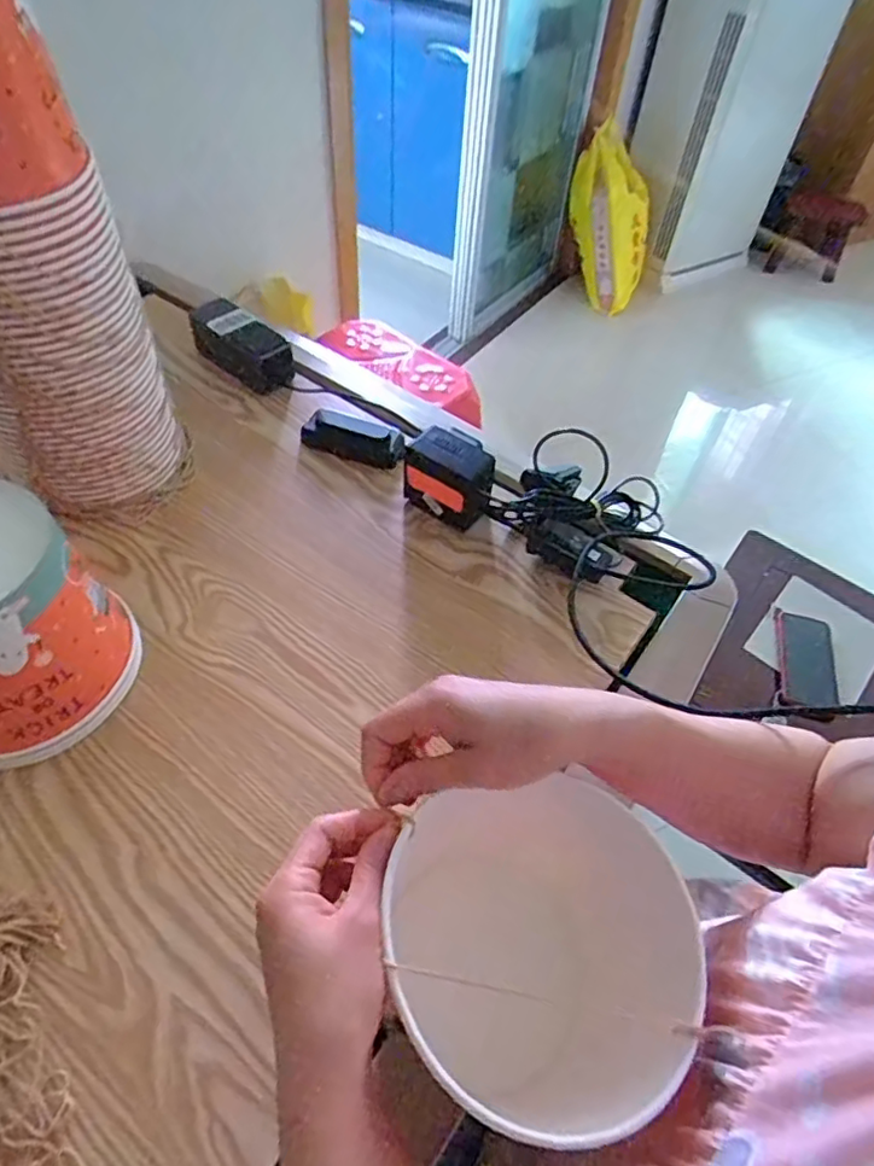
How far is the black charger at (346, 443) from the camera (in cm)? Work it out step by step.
Opposite edges: (303, 425), (404, 453)
Actual size: about 11.2 cm
Apparent size = sqrt((404 - 303)^2 + (453 - 425)^2) = 105 px
Focal length: about 680 px
Depth = focal length * actual size / apparent size = 680 * 11.2 / 105 = 72.5 cm
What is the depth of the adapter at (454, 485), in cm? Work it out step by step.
Opposite edges: (453, 431), (453, 527)
Actual size: about 9.4 cm
Apparent size = 527 - 431 = 96 px
Depth = focal length * actual size / apparent size = 680 * 9.4 / 96 = 66.6 cm
